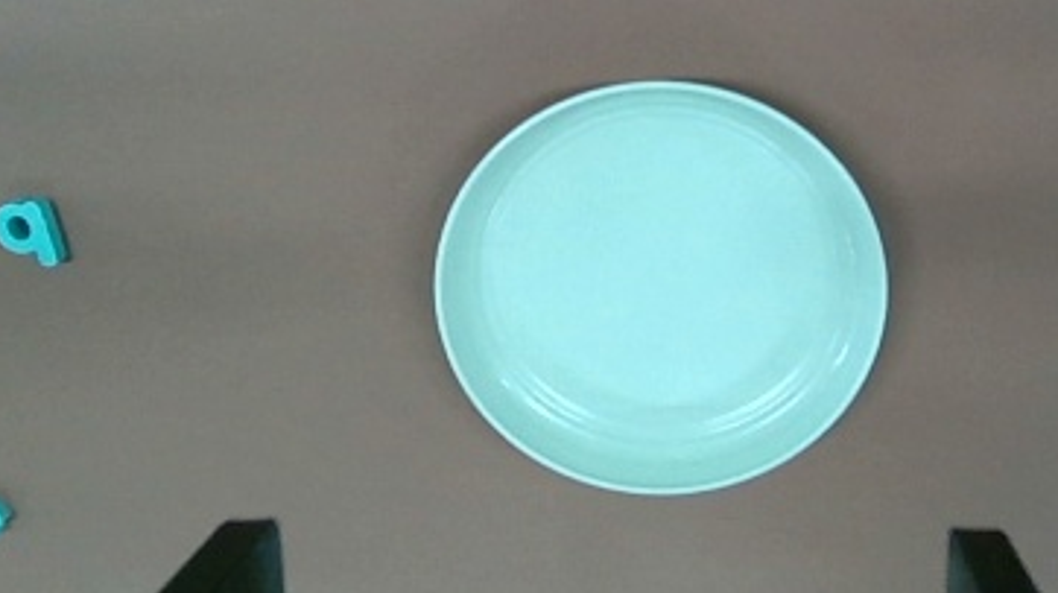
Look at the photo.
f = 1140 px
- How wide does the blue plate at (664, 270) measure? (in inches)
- About 7.8 in, judging by the image.
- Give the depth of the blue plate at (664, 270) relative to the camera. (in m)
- I'd say 0.515 m.
